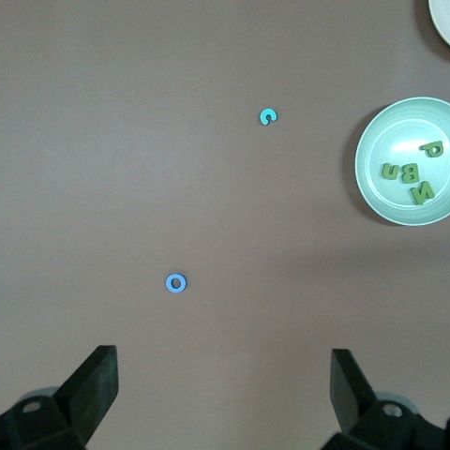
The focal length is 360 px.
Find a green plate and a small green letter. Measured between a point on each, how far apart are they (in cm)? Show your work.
Green plate: at (418, 149), depth ~ 57.9 cm
Small green letter: at (425, 192), depth ~ 58.4 cm
Offset across the image ~ 7.0 cm
Depth offset = 58.4 - 57.9 = 0.5 cm
Total distance = sqrt(offset across the image**2 + depth offset**2) = sqrt(7.0**2 + 0.5**2) = 7.0 cm
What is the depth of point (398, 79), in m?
0.568
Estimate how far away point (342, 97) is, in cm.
57.2
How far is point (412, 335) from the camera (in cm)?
62.9
